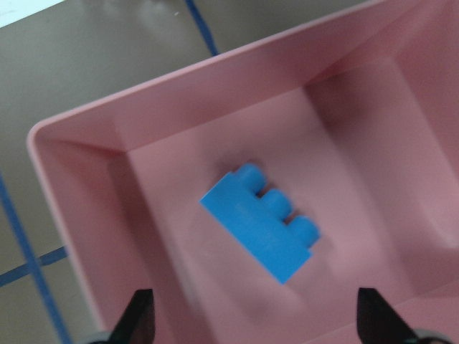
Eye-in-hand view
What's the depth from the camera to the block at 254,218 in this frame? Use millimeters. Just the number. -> 274
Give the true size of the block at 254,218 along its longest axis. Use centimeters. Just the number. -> 9.6
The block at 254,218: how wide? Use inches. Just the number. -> 2.2
